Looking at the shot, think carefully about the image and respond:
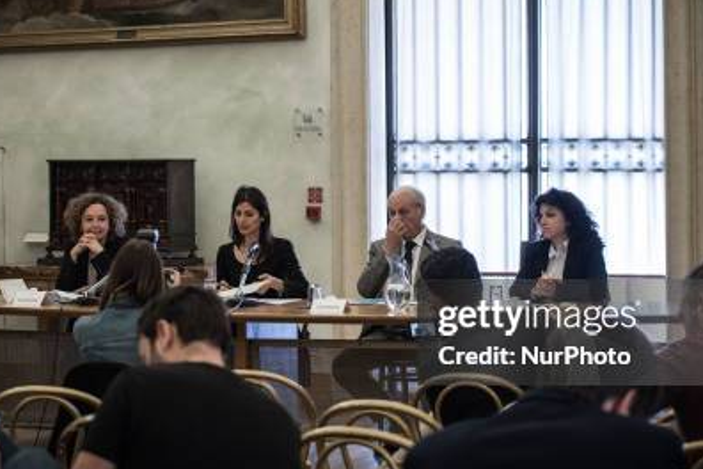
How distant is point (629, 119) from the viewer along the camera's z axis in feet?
30.4

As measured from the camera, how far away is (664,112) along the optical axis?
8809 millimetres

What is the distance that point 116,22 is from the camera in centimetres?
943

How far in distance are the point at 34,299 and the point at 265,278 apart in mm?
1300

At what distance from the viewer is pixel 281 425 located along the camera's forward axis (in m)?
2.75

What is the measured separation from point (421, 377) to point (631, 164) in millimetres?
4809

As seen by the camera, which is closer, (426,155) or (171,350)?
(171,350)

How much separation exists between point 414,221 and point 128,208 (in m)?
3.29

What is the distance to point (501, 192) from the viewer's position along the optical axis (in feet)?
31.1

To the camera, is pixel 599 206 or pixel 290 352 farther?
pixel 599 206

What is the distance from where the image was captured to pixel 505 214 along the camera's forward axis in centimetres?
950

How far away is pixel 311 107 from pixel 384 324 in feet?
11.9

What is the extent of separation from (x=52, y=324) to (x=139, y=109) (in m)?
2.44

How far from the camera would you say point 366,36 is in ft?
29.9

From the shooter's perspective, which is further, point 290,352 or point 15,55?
point 15,55

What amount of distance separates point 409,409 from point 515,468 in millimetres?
1298

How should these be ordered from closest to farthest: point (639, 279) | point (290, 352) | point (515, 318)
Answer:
1. point (515, 318)
2. point (290, 352)
3. point (639, 279)

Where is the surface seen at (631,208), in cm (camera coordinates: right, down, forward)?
(220, -20, 929)

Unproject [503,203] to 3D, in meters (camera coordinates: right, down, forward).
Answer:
(1.23, -0.25, 9.49)

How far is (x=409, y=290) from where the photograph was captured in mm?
6186

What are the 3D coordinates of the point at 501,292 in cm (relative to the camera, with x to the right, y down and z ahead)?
(80, 31, 631)

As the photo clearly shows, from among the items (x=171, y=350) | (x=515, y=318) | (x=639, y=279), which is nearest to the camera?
(x=171, y=350)

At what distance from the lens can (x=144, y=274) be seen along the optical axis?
14.5 ft
